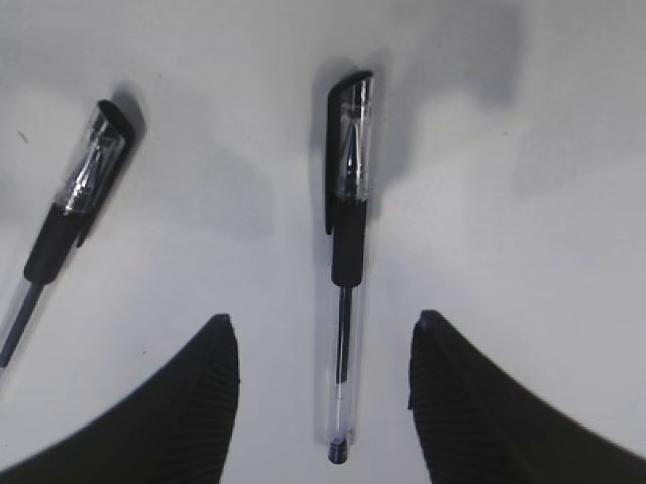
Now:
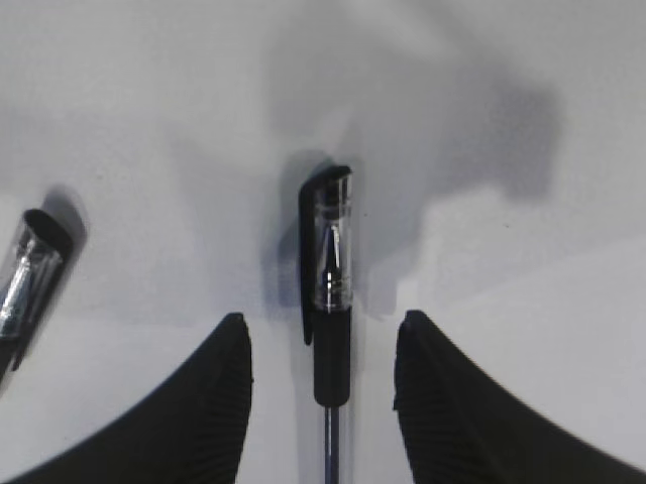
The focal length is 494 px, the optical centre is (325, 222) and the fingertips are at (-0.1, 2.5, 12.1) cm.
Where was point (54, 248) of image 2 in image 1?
[121, 134]
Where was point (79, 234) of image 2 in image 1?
[140, 128]
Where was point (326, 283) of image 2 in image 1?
[347, 175]
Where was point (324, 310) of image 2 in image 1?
[345, 200]
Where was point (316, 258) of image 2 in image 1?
[340, 153]
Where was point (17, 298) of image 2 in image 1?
[88, 176]
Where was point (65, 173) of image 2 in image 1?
[131, 69]
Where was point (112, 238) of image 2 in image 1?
[168, 131]
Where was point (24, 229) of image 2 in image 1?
[98, 113]
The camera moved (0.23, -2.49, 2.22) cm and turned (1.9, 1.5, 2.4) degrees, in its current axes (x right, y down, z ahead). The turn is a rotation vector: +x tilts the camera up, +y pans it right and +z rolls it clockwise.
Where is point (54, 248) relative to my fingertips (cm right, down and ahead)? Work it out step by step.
Match in image 1: (121, 134)
Lens distortion: small
Without the rotation = (121, 134) rotated by (-1.9, -1.5, -2.4) degrees = (104, 159)
Parallax in y = 159 - 248 = -89 px
Pixels from centre = 159 - 222 = -63 px
Depth = (focal length · move down - pixels from centre · move ahead) / parallax = (494 · (-2.49) - (-63) · 2.22) / (-89) = (-1230.06 - (-139.86)) / (-89) = -1090.2 / (-89) = 12.2 cm
Right of the camera = (x - centre x) · depth / focal length = (54 - 325) · 12.2 / 494 = -6.7 cm
Down from the camera = (y - centre y) · depth / focal length = (248 - 222) · 12.2 / 494 = 0.6 cm
From the fingertips = (right, down, depth) - fingertips = (-6.7, 0.6, 12.2) - (-0.1, 2.5, 12.1) = (-6.6, -1.9, 0.1) cm
If I closed now, would that point be between the fingertips? no
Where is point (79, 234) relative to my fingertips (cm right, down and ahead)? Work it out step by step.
Match in image 1: (140, 128)
Lens distortion: small
Without the rotation = (140, 128) rotated by (-1.9, -1.5, -2.4) degrees = (123, 152)
Parallax in y = 152 - 234 = -82 px
Pixels from centre = 152 - 222 = -70 px
Depth = (focal length · move down - pixels from centre · move ahead) / parallax = (494 · (-2.49) - (-70) · 2.22) / (-82) = (-1230.06 - (-155.4)) / (-82) = -1074.66 / (-82) = 13.1 cm
Right of the camera = (x - centre x) · depth / focal length = (79 - 325) · 13.1 / 494 = -6.5 cm
Down from the camera = (y - centre y) · depth / focal length = (234 - 222) · 13.1 / 494 = 0.3 cm
From the fingertips = (right, down, depth) - fingertips = (-6.5, 0.3, 13.1) - (-0.1, 2.5, 12.1) = (-6.4, -2.2, 1.0) cm
If I closed now, would that point be between the fingertips? no
